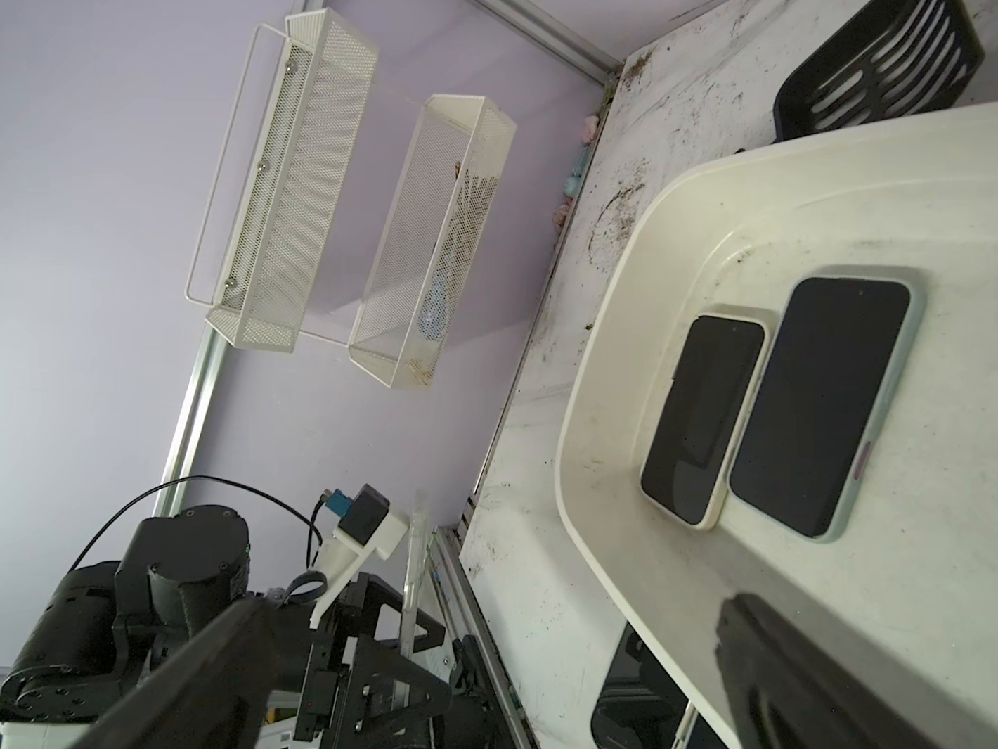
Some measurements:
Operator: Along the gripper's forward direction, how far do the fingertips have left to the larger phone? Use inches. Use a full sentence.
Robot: Counting only the direction the gripper points, the larger phone is ahead of the jaw tips by 7.4 inches.
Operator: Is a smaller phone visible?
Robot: Yes
